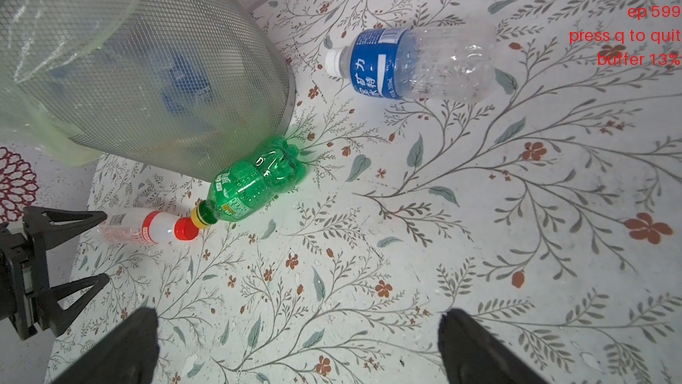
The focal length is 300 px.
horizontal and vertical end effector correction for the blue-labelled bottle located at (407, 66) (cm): 9.3 right; 4.0 up
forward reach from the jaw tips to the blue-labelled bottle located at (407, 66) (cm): 20.9
